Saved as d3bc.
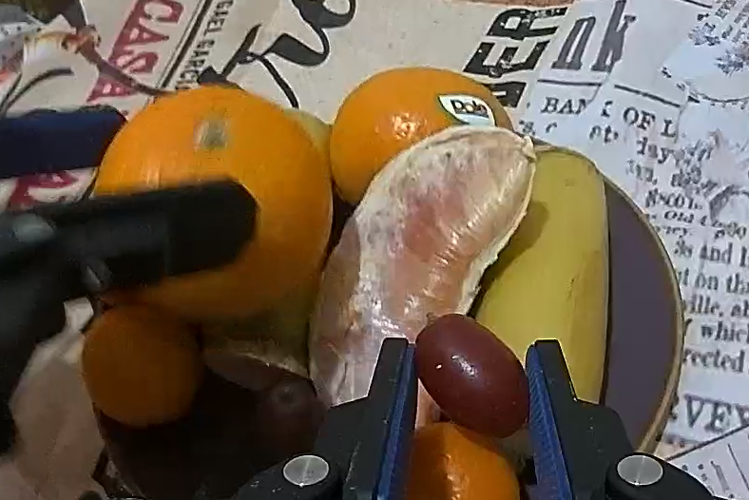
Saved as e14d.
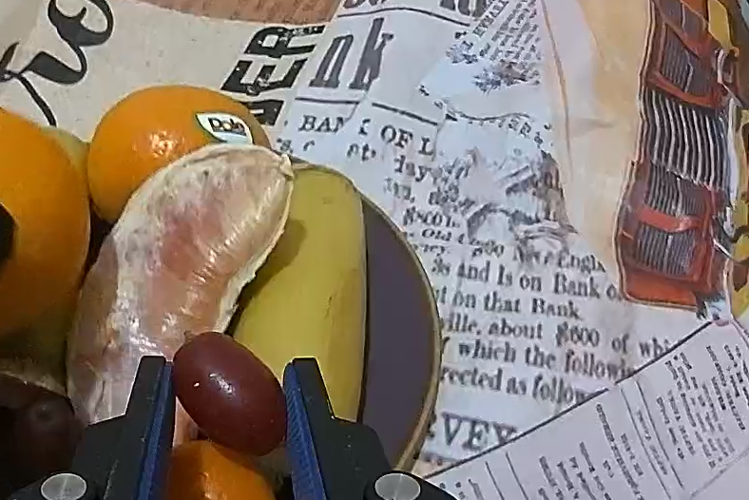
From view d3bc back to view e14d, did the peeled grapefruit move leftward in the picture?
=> yes
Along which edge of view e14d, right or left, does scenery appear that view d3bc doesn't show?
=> right
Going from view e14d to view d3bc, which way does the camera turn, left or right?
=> left
